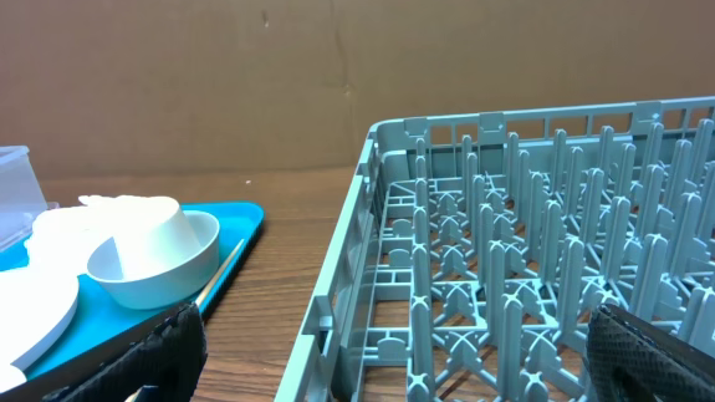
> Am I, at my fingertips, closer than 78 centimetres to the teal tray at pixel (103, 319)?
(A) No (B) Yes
(B) Yes
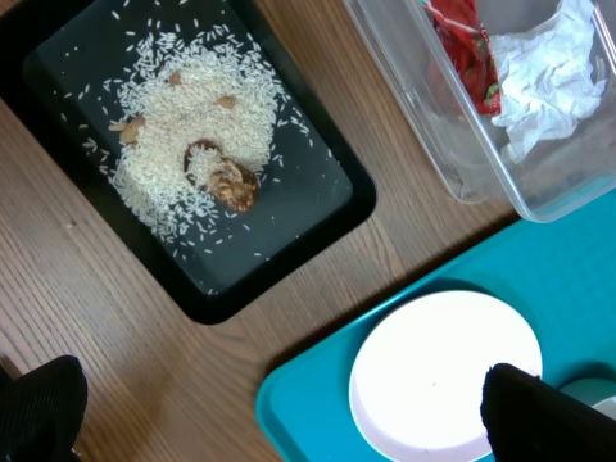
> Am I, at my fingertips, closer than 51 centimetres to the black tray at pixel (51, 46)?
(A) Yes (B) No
(A) Yes
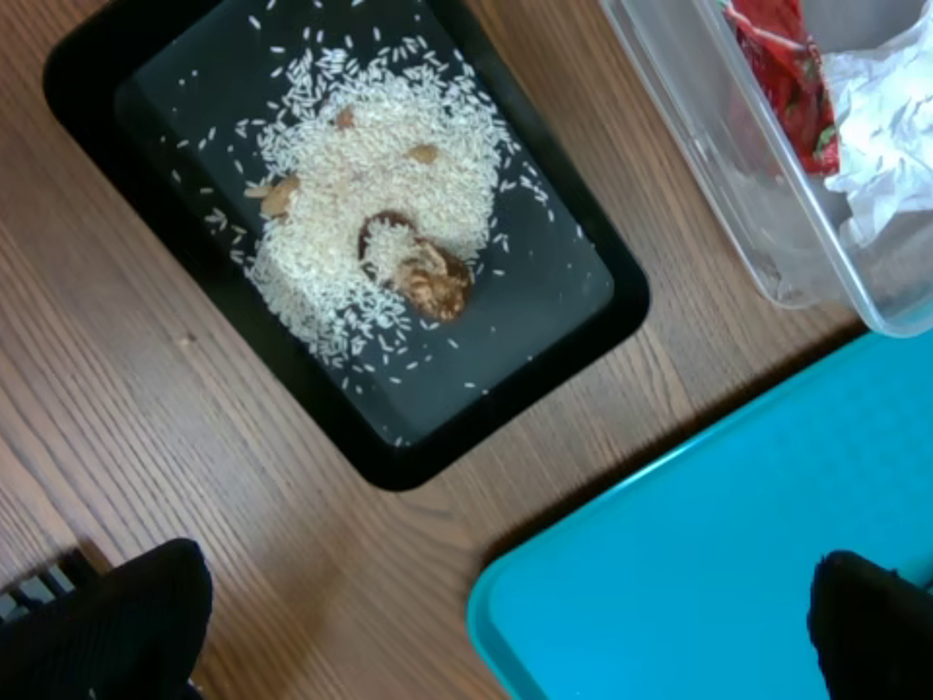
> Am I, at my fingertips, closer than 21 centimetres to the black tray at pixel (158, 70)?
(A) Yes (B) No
(B) No
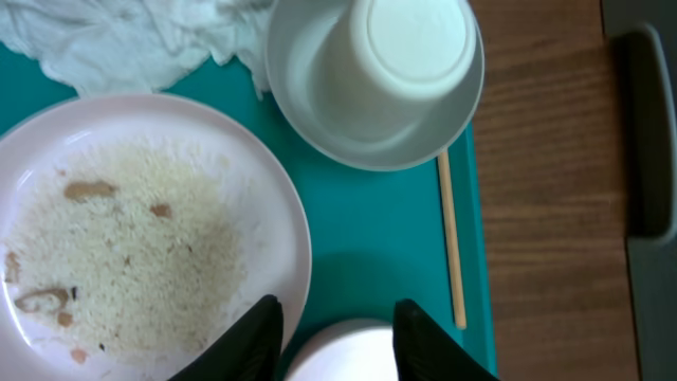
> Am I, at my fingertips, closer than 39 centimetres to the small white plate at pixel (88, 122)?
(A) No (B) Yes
(B) Yes
